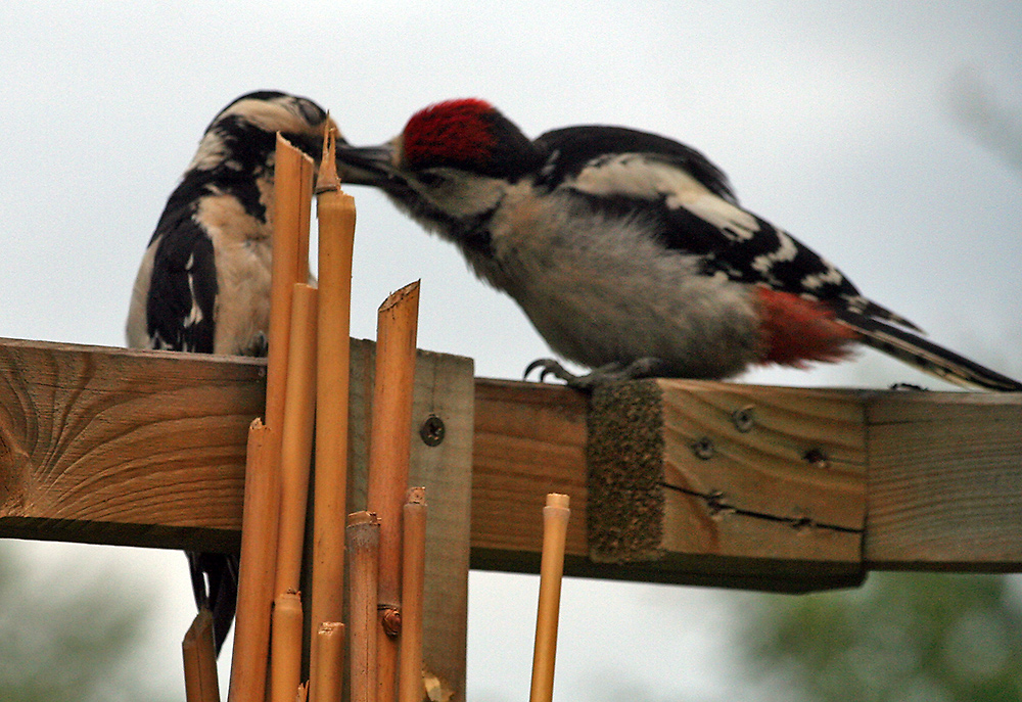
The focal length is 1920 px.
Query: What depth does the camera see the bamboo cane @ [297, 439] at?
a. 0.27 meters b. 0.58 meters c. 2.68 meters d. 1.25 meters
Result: b.
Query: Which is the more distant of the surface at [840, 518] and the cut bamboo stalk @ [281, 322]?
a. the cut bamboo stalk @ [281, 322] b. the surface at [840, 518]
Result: b.
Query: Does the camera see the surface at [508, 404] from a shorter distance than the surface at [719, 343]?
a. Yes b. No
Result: a.
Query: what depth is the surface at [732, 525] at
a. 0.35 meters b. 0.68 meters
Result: b.
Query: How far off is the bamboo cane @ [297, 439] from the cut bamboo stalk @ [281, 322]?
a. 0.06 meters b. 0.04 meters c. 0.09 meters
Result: b.
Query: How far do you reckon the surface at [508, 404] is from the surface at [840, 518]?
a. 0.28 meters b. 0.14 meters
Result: b.
